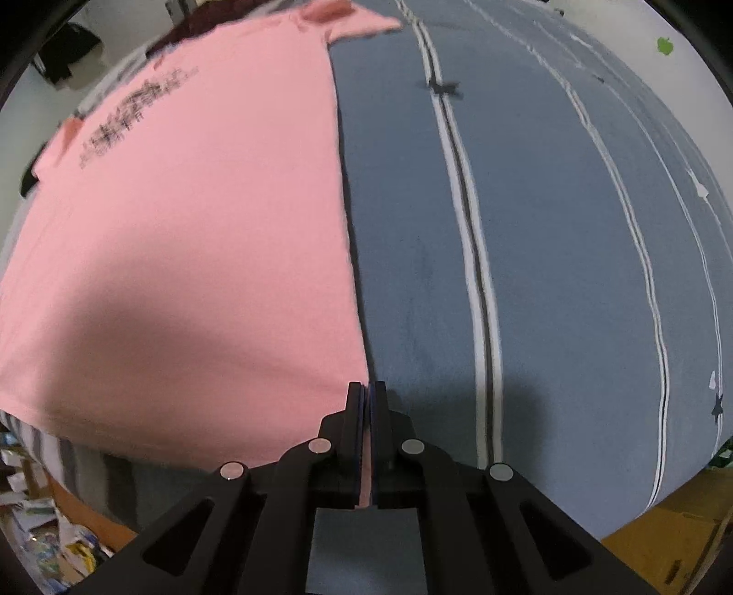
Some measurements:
**Question:** The point at (154,484) or the point at (424,113), which one's closer?
**Answer:** the point at (154,484)

**Question:** Which one is farther, camera-wise: the point at (515,302) or the point at (198,165)?
**Answer:** the point at (198,165)

**Question:** What distance is there between the point at (446,182) and the point at (549,234)?
**Answer:** around 0.073 m

**Question:** distance camera the point at (446,182)
**Answer:** around 0.158 m

**Question:** Estimate the camera's range to the point at (549,234).
**Answer:** around 0.145 m

**Question:** Can you tell how far the point at (519,280) is from the camera?
**Answer:** around 0.139 m

